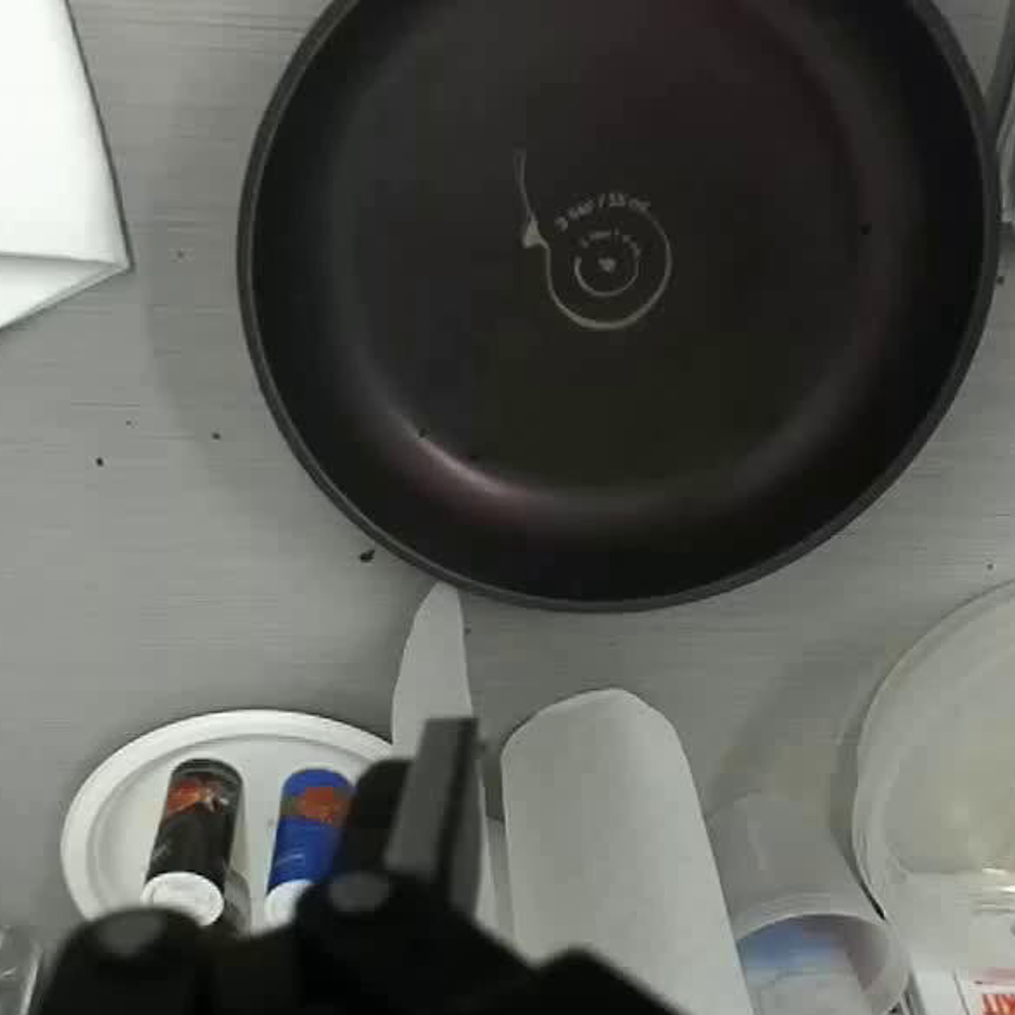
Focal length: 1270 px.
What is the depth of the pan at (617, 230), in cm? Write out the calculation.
Actual span ≈ 30.1 cm
Edges: (242, 304), (988, 304)
Apparent span = 988 − 242 = 746 px
Depth = focal length × actual span / apparent span = 1270 × 30.1 / 746 = 51.2 cm
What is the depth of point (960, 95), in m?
0.475
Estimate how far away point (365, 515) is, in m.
0.556
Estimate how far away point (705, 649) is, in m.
0.680
